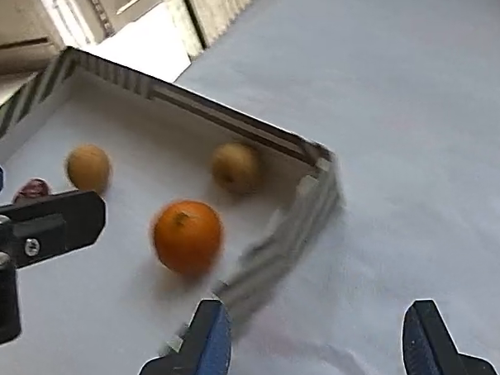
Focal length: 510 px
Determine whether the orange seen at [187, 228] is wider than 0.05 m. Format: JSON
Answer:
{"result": false}
